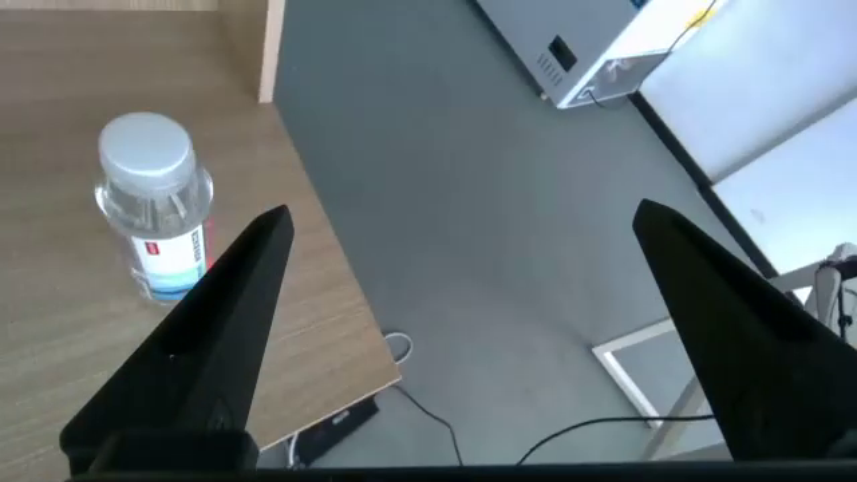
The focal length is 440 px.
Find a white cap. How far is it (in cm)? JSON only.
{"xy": [143, 141], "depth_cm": 21.6}
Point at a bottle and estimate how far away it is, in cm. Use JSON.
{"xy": [156, 188], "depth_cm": 22.1}
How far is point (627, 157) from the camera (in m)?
2.200
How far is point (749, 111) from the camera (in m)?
2.138
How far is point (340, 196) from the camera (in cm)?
140.1
